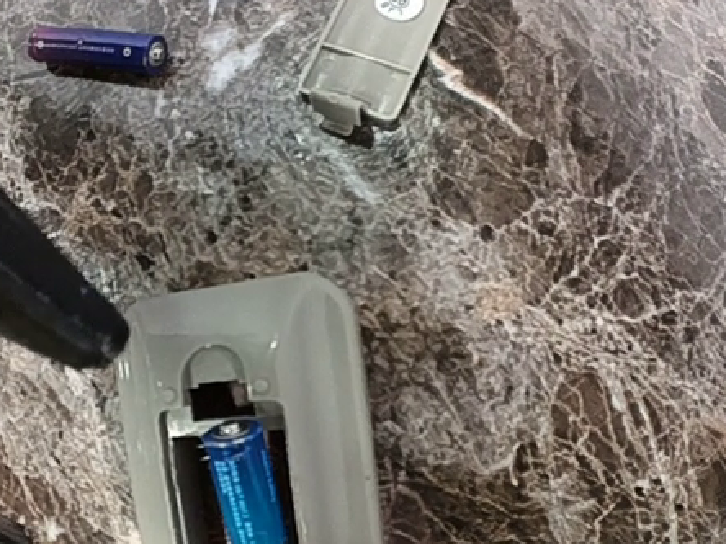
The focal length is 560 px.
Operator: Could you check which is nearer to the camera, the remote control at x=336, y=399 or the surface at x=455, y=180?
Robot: The closer one is the remote control at x=336, y=399.
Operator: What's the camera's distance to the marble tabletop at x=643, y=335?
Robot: Roughly 0.108 m from the viewpoint.
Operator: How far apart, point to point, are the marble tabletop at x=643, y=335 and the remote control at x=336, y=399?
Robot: Somewhere around 0.066 m.
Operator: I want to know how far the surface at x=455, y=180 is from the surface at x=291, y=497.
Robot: approx 0.071 m
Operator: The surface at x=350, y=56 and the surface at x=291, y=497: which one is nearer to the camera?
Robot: The surface at x=291, y=497 is nearer.
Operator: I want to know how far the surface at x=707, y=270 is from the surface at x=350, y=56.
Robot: I get 0.092 m.
